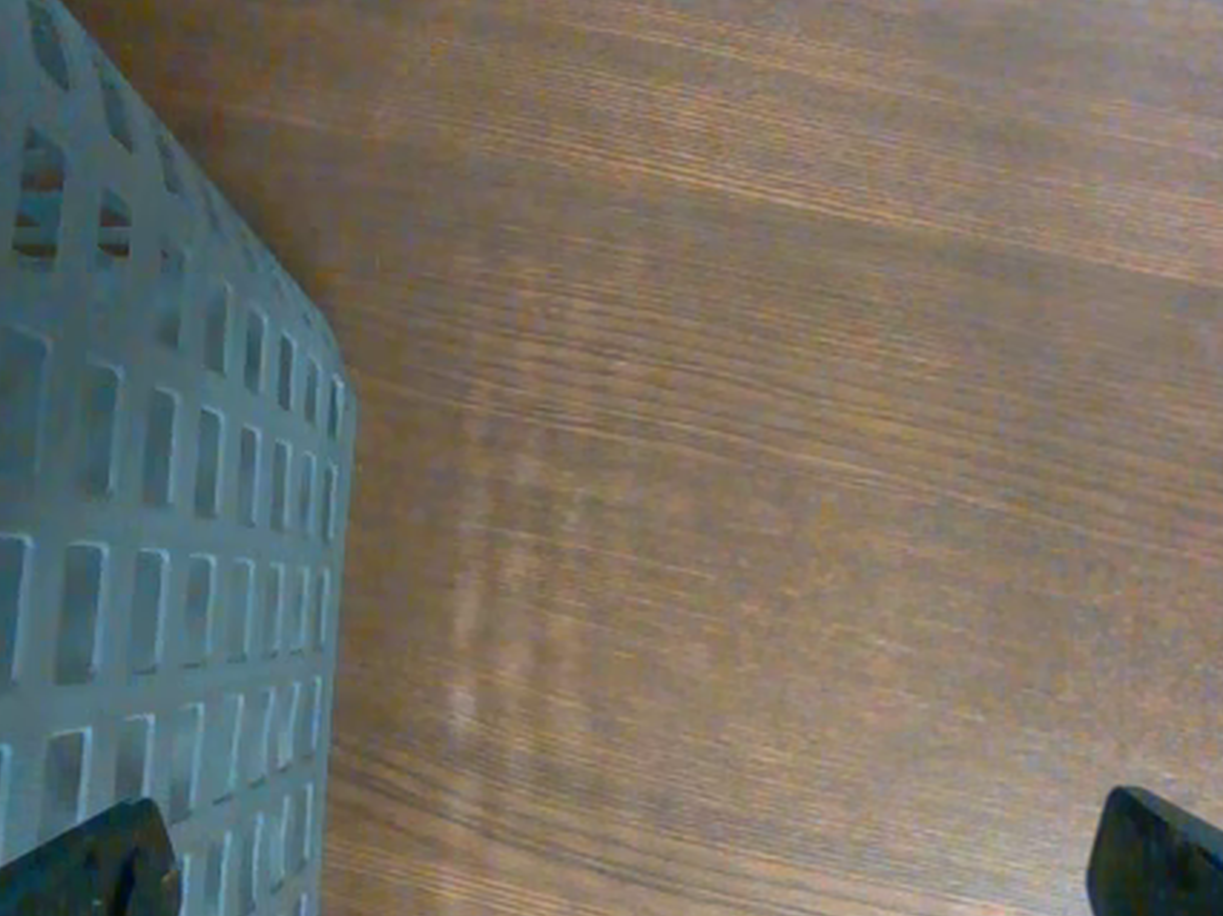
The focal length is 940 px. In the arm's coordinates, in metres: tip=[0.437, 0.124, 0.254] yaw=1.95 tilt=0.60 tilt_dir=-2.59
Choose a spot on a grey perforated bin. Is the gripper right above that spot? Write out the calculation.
Grey perforated bin: at (35, 630)
Going straight down, the gripper lands at: (714, 697)
Gap right in the image ≈ -0.115 m
Gap up in the image ≈ 0.021 m
Image right, in the arm's axes = (cos(yaw), sin(yaw)) = (cos(1.95), sin(1.95)) = (-0.370, 0.929)
Image up, in the arm's axes = (-sin(yaw), cos(yaw)) = (-0.929, -0.370)
Move = gap right * image right + gap up * image up = -0.115 * (-0.370, 0.929) + 0.021 * (-0.929, -0.370) = (0.023, -0.115) m
New position = tip + move = (0.437, 0.124) + (0.023, -0.115) = (0.460, 0.009) m
Distance to move = sqrt(0.023^2 + (-0.115)^2) = 0.117 m
Lined up (within 0.02 m)? 0.117 >= 0.02, so no
